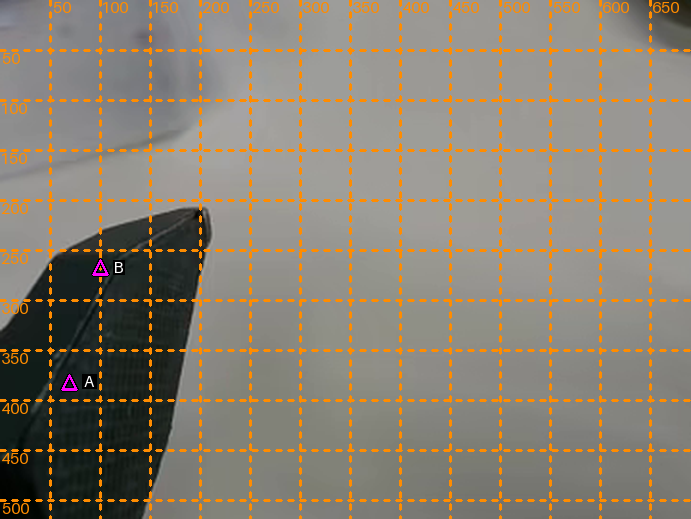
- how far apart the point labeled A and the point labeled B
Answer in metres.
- 0.013 m
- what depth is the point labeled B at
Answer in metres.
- 0.075 m
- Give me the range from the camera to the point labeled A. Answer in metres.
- 0.065 m
